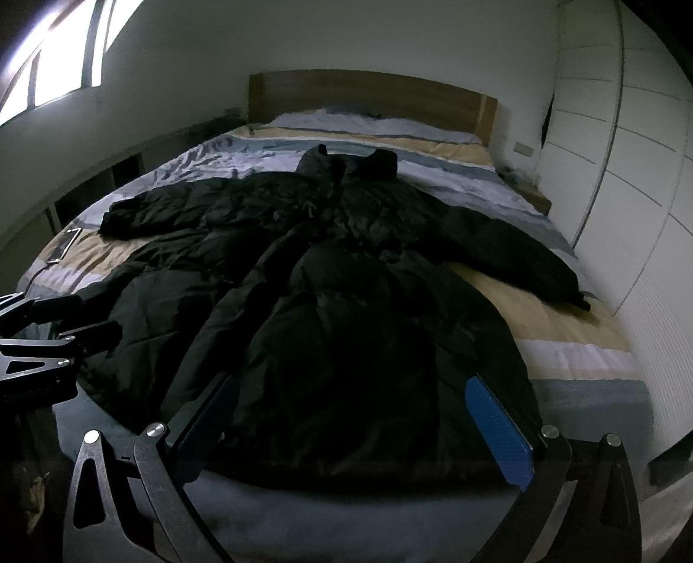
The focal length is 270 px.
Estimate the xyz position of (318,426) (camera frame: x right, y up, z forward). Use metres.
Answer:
(-0.024, -0.092, 0.172)

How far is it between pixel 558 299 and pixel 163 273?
628 mm

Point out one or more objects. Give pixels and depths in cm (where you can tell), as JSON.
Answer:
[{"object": "wooden headboard", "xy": [368, 95], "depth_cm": 151.7}, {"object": "pillows", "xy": [373, 126], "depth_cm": 146.0}, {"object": "window", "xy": [61, 56]}]

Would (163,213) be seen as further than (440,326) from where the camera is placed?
Yes

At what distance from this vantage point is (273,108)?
163.8 cm

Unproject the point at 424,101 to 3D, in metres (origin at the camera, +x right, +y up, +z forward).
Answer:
(0.506, 1.375, 1.481)

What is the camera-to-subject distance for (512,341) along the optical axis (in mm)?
261

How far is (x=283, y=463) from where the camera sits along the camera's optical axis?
0.493ft

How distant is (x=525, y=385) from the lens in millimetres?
213

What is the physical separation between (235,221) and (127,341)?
29.3cm

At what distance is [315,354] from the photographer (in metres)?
0.21

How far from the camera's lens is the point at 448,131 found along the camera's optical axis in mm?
1461

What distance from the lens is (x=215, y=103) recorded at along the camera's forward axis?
5.246ft

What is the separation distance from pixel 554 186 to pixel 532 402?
78.03 inches

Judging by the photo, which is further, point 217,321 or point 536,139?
point 536,139

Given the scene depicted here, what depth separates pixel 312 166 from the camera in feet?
2.24

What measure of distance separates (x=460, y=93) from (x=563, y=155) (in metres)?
0.87

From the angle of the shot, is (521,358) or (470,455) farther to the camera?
(521,358)
